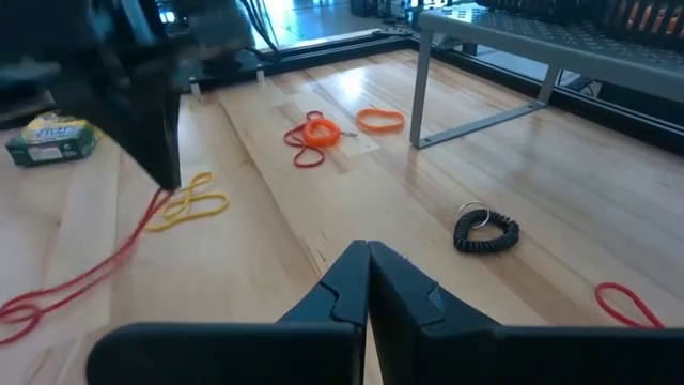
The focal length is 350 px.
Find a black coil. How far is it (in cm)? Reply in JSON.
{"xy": [497, 245], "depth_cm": 25.5}
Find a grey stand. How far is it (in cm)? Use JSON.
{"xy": [421, 142], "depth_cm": 39.0}
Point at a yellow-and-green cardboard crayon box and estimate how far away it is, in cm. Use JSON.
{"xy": [58, 138], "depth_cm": 39.3}
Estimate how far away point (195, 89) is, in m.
0.537
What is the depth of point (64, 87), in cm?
20.2
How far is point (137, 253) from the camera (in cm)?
27.6
